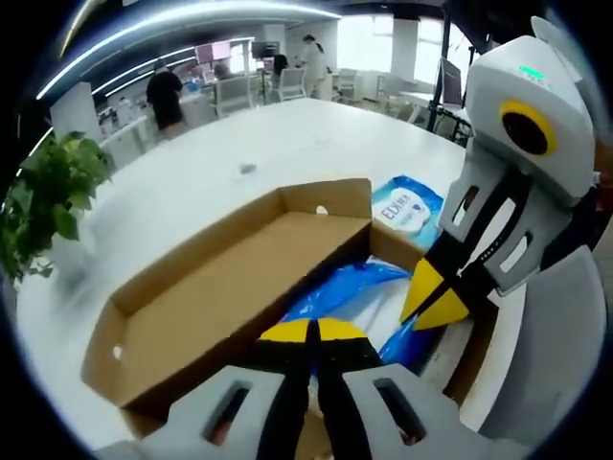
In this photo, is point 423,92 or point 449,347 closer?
point 449,347

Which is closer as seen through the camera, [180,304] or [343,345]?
[343,345]

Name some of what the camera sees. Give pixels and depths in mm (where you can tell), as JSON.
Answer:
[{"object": "shoe box", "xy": [220, 297], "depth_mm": 153}, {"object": "potted plant", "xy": [43, 202]}, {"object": "blue-and-white soft pack", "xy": [350, 287], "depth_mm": 153}, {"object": "white table", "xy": [192, 173], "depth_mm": 425}]

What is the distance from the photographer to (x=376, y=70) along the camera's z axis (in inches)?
140.10

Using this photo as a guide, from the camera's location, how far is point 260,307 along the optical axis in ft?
0.414

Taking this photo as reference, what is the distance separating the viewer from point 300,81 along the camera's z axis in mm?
2616

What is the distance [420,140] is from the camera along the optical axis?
1.885 ft

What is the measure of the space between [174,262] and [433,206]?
0.380 metres

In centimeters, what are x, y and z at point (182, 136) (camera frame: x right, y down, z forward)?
(-56.5, -39.4, 67.0)

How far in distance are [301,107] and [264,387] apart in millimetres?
987

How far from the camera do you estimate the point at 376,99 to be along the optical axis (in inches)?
158.03

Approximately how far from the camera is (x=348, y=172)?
0.405 meters

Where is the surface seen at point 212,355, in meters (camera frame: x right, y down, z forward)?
(-0.069, 0.086, 0.105)

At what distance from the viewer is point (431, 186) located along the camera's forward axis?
380mm

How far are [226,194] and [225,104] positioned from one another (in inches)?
94.63

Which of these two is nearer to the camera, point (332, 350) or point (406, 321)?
point (332, 350)

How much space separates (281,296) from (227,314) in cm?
4.4

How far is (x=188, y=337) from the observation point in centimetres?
11.4
